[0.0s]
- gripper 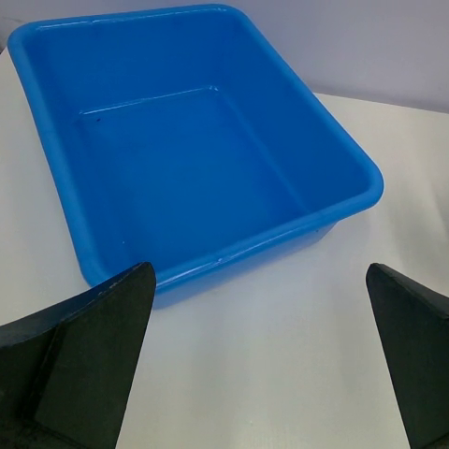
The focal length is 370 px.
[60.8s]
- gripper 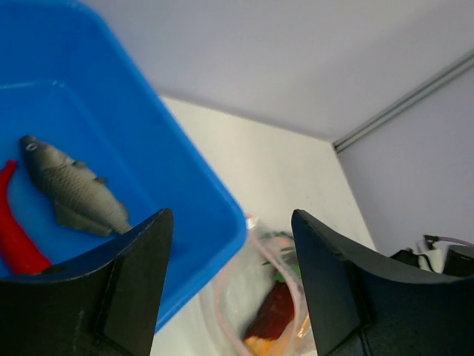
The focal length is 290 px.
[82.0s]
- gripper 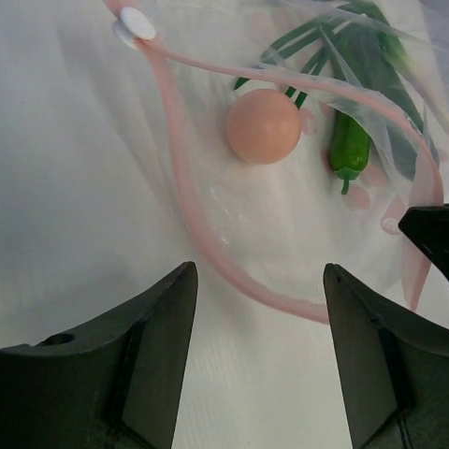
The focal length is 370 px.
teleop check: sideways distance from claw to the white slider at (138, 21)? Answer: 0.054 meters to the left to line up with the white slider at (138, 21).
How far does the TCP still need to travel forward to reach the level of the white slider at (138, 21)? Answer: Close to 0.086 meters.
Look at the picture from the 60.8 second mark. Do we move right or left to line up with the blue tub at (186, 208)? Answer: Easy: left.
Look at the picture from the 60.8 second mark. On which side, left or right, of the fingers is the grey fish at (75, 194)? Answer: Going by the photo, left.
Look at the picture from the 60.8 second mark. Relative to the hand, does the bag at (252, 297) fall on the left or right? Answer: Right for the bag at (252, 297).
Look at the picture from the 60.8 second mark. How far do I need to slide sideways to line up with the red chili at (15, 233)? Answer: Roughly 0.237 meters to the left for the red chili at (15, 233).
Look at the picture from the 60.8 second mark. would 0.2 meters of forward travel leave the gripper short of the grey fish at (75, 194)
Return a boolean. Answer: False
